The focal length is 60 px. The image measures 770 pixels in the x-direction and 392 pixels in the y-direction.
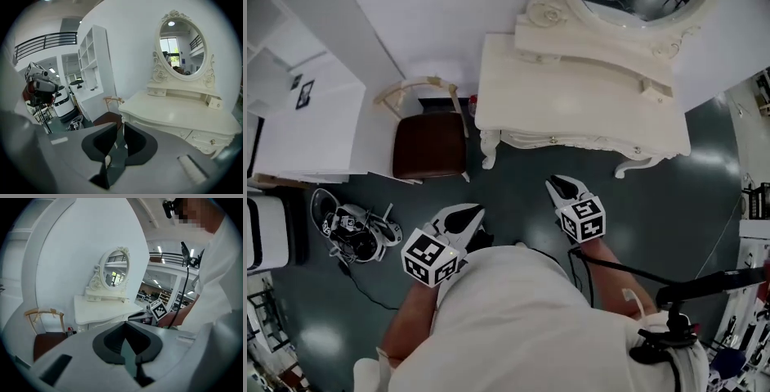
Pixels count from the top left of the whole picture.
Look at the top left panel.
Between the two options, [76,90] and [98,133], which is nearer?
[98,133]

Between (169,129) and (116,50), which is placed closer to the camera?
(169,129)

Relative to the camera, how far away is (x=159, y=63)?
18.41 inches

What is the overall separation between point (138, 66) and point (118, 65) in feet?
1.13

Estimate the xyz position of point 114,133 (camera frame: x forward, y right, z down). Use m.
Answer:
(0.092, -0.012, 0.067)

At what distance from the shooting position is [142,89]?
74.8cm

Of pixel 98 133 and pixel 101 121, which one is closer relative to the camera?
pixel 98 133

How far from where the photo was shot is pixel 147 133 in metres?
0.06

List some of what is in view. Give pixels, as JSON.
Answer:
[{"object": "small round knob", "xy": [212, 142]}, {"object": "dressing table drawer", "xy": [203, 139]}, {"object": "oval mirror", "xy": [181, 42]}]

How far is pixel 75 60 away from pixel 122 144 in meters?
4.33

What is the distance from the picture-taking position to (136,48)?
58.0cm

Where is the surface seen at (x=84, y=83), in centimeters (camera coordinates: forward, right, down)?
(175.3, -129.1, -43.4)

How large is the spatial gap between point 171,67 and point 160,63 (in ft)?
0.36

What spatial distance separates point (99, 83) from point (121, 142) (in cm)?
140.3

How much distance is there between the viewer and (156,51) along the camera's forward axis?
1.423 ft

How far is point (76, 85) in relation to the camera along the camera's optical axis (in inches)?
61.86

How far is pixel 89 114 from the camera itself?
0.76m

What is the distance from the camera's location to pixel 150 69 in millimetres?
593
